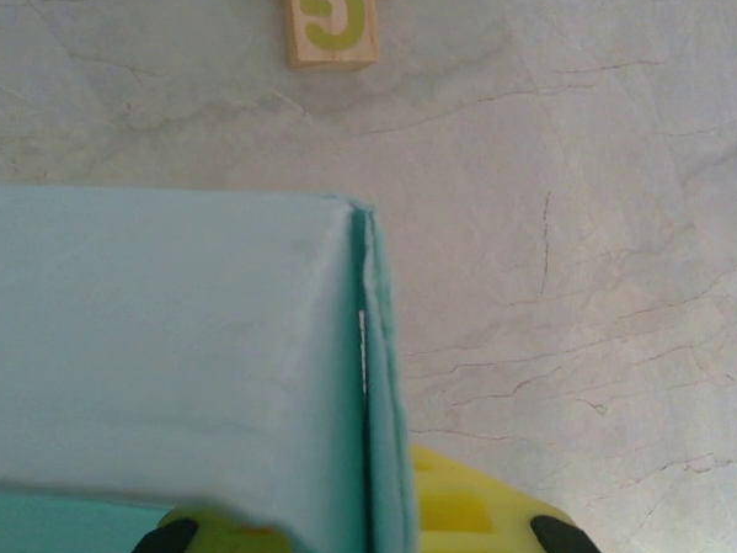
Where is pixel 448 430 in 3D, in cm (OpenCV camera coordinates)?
(3.5, 6.8, 21.3)

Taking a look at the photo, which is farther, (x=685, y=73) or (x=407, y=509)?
(x=685, y=73)

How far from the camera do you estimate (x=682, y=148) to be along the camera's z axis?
241 millimetres

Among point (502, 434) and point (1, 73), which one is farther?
point (502, 434)

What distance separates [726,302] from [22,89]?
332 mm

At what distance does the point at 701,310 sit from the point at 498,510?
25.3 centimetres

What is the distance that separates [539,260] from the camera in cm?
21.9

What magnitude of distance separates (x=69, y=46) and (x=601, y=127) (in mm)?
212

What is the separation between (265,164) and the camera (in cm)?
17.2

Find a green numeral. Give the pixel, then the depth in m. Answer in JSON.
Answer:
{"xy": [353, 27], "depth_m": 0.163}

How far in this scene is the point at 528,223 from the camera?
0.215 metres

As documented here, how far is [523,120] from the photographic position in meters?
0.207

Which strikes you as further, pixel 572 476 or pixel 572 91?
pixel 572 476

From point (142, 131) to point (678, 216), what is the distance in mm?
248

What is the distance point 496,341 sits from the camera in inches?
8.52

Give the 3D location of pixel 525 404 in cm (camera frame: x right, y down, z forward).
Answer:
(7.4, 6.0, 22.7)

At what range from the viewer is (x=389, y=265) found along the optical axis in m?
0.192

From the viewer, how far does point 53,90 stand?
14.7 cm
